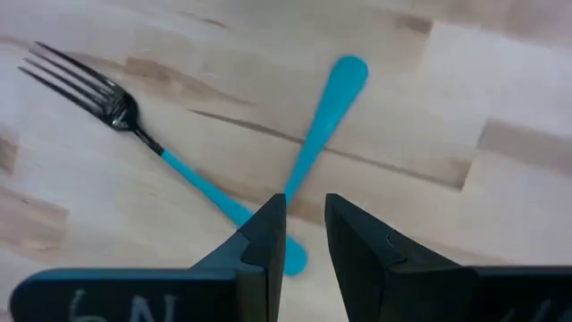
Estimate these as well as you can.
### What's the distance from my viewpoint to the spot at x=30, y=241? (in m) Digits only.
0.204

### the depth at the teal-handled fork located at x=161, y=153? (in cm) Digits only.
18.7

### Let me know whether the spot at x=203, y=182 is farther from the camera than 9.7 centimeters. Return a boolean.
true

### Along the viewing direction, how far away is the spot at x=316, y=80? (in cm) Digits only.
17.3

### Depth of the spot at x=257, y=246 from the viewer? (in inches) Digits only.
2.6

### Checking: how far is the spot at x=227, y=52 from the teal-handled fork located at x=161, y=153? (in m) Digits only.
0.076

